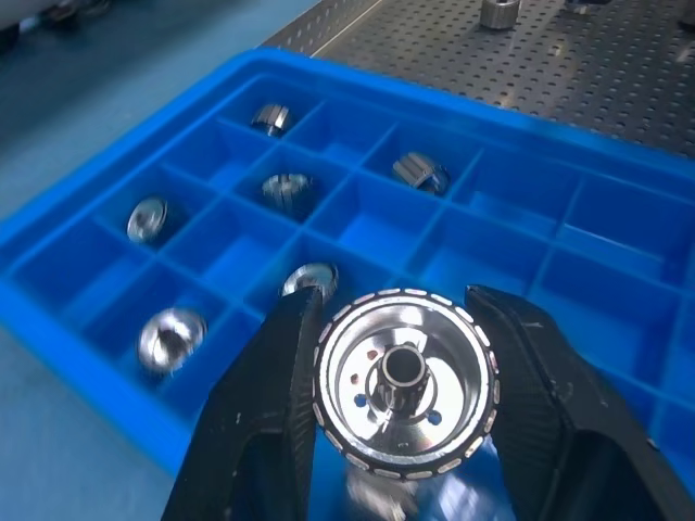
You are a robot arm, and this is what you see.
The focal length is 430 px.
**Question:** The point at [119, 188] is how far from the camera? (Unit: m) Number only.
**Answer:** 0.251

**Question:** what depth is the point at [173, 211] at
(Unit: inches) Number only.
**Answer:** 10.2

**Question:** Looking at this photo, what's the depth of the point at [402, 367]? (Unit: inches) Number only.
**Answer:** 3.3

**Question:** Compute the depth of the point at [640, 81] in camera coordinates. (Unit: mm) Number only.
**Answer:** 341

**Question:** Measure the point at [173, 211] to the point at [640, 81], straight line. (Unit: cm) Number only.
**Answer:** 37.0

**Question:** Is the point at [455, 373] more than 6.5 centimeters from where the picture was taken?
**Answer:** Yes

